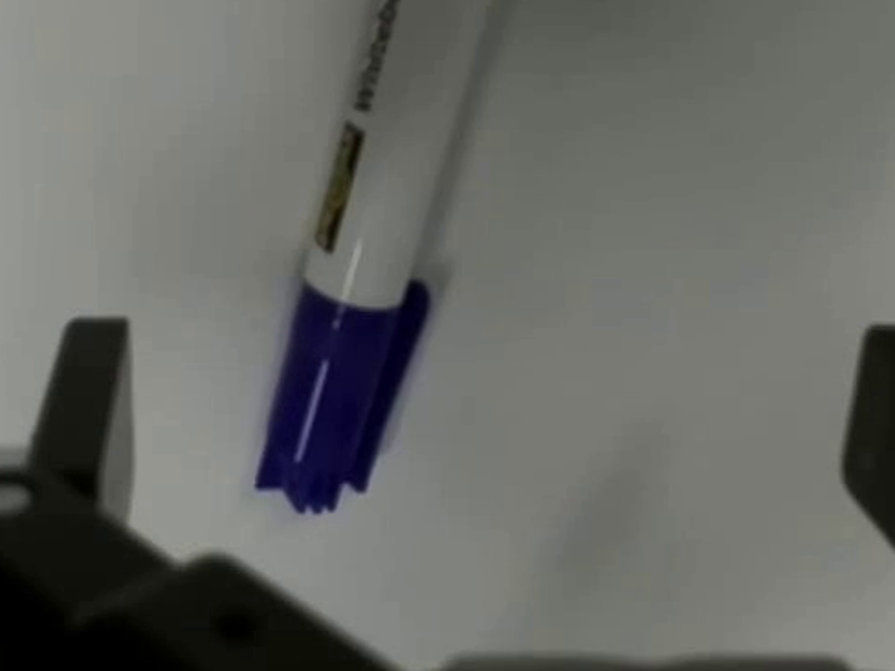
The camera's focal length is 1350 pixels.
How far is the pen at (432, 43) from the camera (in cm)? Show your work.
Actual size: about 1.7 cm
Opposite edges: (368, 28), (482, 55)
Size in the image = sqrt((482 - 368)^2 + (55 - 28)^2) = 117 px
Depth = focal length * actual size / size in the image = 1350 * 1.7 / 117 = 19.6 cm
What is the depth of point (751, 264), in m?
0.21
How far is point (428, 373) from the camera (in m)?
0.22
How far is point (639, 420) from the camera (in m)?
0.23
